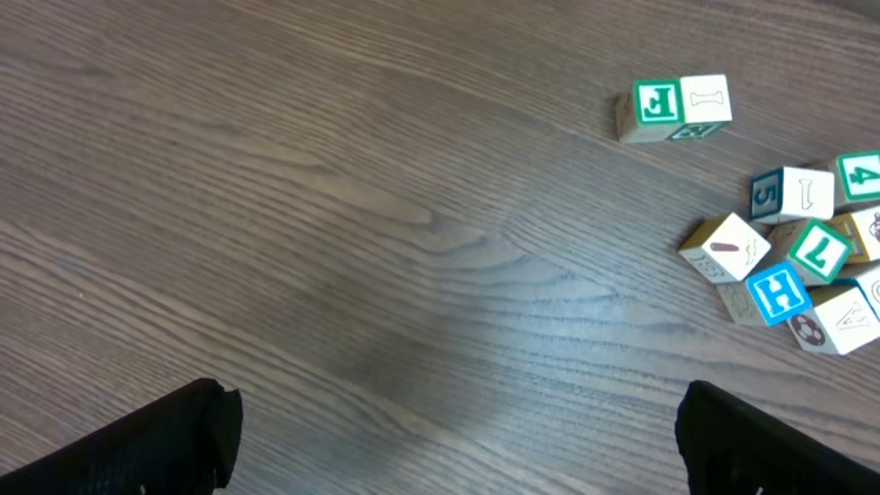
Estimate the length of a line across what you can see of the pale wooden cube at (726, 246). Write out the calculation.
Real size ≈ 3.8 cm
Edges: (703, 273), (747, 224)
Size in pixels = √((747 − 703)² + (273 − 224)²) = 66 px
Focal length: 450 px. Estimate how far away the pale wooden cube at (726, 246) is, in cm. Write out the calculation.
Depth = focal length × real size / size in pixels = 450 × 3.8 / 66 = 25.9 cm
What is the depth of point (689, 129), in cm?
28.6
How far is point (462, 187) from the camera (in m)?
0.302
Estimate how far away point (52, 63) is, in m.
0.319
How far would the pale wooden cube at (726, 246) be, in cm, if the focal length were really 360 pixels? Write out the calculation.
Depth = focal length × real size / size in pixels = 360 × 3.8 / 66 = 20.7 cm
